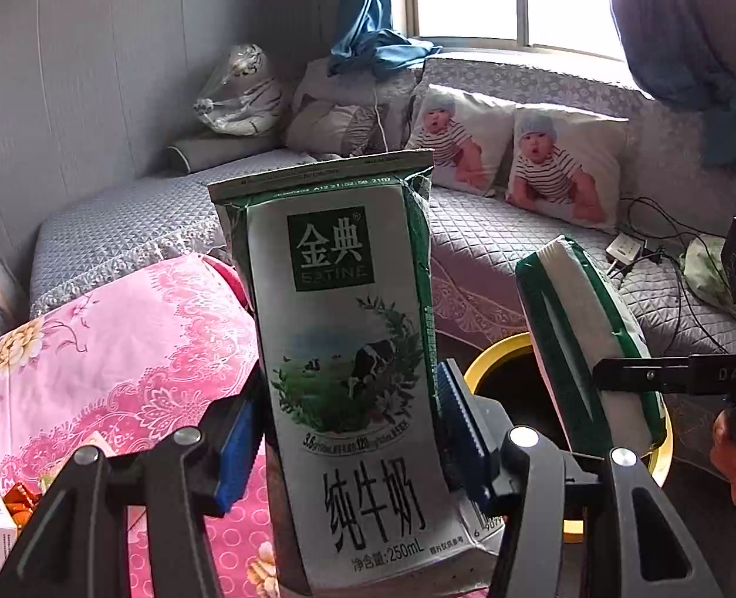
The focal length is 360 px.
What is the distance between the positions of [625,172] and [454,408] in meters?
1.260

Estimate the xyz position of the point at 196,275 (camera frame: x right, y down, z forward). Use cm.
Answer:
(-27.6, -3.5, 53.7)

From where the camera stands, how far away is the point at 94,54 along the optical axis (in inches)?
40.89

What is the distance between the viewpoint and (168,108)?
1494 mm

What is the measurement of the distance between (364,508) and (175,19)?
2142 millimetres

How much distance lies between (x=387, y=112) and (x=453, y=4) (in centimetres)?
86.0

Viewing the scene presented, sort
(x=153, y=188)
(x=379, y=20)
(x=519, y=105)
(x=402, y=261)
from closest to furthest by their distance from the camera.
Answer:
(x=402, y=261), (x=519, y=105), (x=153, y=188), (x=379, y=20)

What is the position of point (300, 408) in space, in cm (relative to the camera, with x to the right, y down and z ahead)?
(-1.9, 3.1, 9.6)

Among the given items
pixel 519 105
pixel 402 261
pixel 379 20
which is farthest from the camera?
pixel 379 20

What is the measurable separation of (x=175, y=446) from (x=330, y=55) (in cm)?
181.3

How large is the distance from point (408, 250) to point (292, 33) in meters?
2.410

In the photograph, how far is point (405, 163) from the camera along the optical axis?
12.6 centimetres

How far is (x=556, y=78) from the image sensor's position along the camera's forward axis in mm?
1014

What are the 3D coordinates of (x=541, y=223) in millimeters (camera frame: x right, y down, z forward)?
(508, -212, 951)

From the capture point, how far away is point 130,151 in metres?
1.448

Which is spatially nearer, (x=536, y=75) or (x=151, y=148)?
(x=536, y=75)

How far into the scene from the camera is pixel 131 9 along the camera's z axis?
1.043m

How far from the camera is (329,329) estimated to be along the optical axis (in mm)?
99

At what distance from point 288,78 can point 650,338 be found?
2077mm

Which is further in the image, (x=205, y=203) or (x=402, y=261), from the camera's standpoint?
(x=205, y=203)

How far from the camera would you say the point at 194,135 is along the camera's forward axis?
154.9 cm

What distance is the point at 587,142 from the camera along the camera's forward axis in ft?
2.876

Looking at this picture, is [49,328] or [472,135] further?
[472,135]
